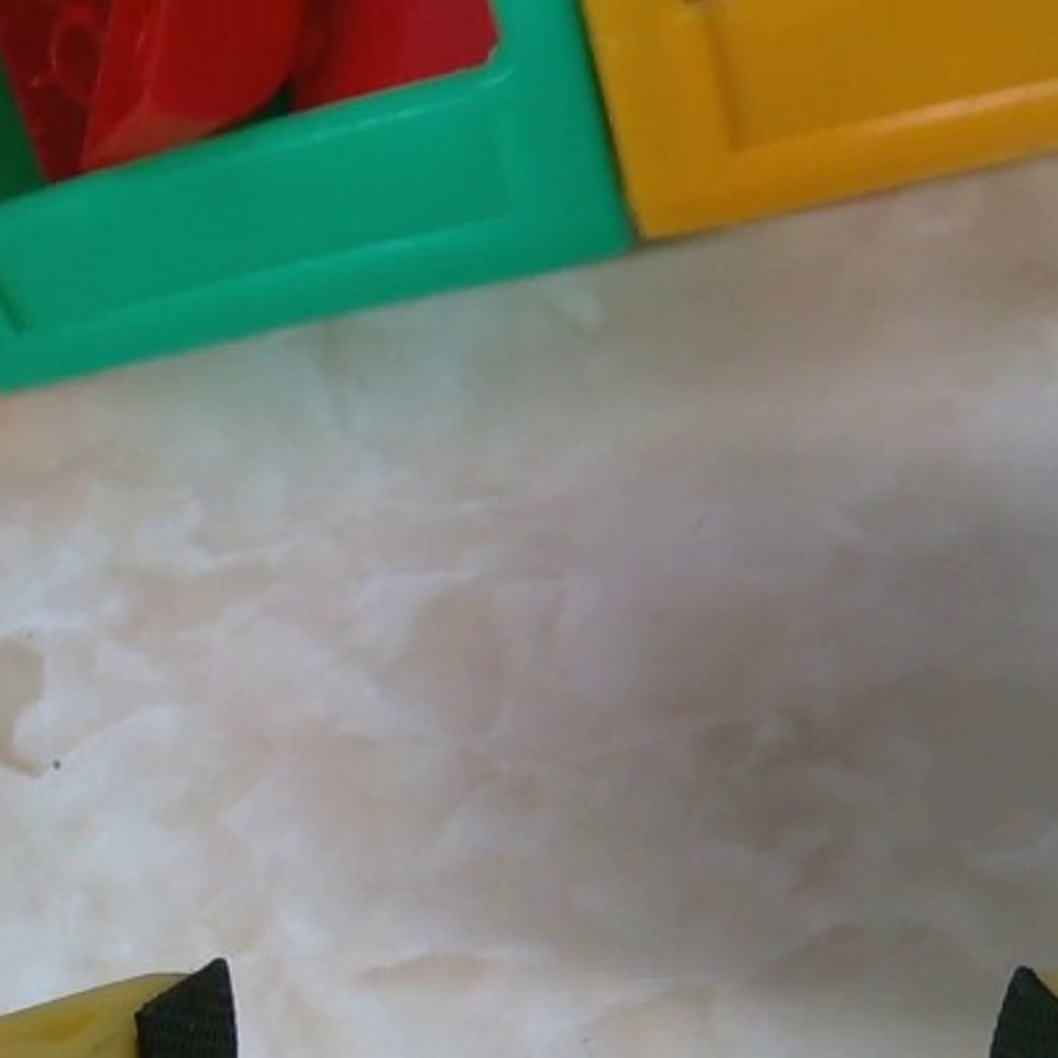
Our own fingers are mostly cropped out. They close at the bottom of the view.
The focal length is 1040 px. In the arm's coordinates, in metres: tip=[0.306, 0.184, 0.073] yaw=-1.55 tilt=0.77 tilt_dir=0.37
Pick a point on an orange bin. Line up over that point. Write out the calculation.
Orange bin: pixel (758, 101)
Where the gripper would land: (745, 980)
Error right in the image: about 0.014 m
Error up in the image: about 0.113 m
Image right, in the arm's axes = (cos(yaw), sin(yaw)) = (cos(-1.55), sin(-1.55)) = (0.021, -1.000)
Image up, in the arm's axes = (-sin(yaw), cos(yaw)) = (1.000, 0.021)
Move = error right * image right + error up * image up = 0.014 * (0.021, -1.000) + 0.113 * (1.000, 0.021) = (0.113, -0.012) m
Goal = tip + move = (0.306, 0.184) + (0.113, -0.012) = (0.419, 0.172) m
Distance to move = sqrt(0.113^2 + (-0.012)^2) = 0.114 m
Lined up before the move (within 0.02 m)? 0.114 >= 0.02, so no
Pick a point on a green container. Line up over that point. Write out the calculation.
Green container: pixel (460, 180)
Where the gripper would land: (745, 980)
Error right in the image: about -0.029 m
Error up in the image: about 0.112 m
Image right, in the arm's axes = (cos(yaw), sin(yaw)) = (cos(-1.55), sin(-1.55)) = (0.021, -1.000)
Image up, in the arm's axes = (-sin(yaw), cos(yaw)) = (1.000, 0.021)
Move = error right * image right + error up * image up = -0.029 * (0.021, -1.000) + 0.112 * (1.000, 0.021) = (0.111, 0.031) m
Goal = tip + move = (0.306, 0.184) + (0.111, 0.031) = (0.417, 0.215) m
Distance to move = sqrt(0.111^2 + 0.031^2) = 0.115 m
Lined up before the move (within 0.02 m)? 0.115 >= 0.02, so no
